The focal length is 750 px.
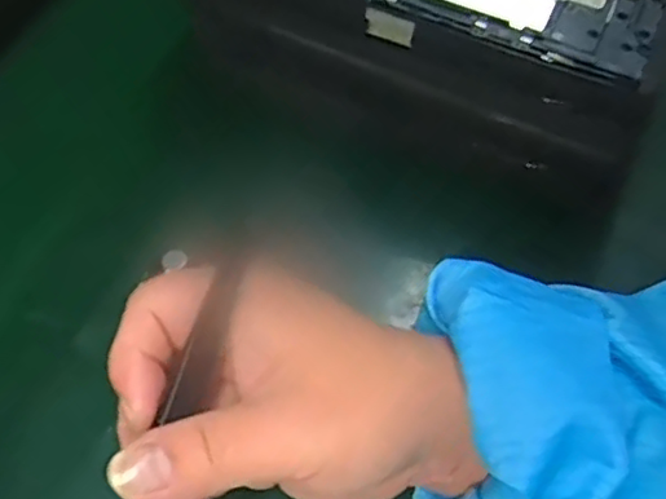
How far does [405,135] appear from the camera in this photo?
0.401 meters

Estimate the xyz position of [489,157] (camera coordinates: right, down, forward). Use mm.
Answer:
(81, -49, 389)

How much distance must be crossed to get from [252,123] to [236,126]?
0.47 inches

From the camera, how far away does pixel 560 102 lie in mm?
334

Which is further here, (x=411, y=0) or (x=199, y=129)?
(x=199, y=129)

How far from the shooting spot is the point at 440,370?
0.250m

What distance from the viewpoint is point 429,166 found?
41.6cm

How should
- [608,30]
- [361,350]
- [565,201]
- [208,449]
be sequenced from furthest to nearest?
[565,201] → [608,30] → [361,350] → [208,449]

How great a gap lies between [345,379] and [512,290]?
6.5 cm

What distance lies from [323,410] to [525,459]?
6.4 centimetres

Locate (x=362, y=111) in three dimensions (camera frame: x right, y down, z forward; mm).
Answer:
(16, -74, 398)

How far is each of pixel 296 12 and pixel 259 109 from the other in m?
0.083

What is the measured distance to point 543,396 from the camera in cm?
24.5

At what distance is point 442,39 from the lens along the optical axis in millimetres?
331

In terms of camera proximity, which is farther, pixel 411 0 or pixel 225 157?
pixel 225 157

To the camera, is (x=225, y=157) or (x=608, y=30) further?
(x=225, y=157)

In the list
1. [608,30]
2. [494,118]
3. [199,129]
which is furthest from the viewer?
[199,129]

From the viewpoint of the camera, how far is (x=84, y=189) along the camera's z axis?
1.553ft

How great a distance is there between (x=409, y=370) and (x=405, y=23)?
0.164 meters

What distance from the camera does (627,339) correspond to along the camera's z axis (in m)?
0.267

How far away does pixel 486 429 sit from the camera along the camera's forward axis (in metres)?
0.243

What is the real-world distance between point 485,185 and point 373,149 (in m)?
0.065

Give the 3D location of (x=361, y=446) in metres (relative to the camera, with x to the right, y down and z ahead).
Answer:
(0.008, 0.059, 0.233)
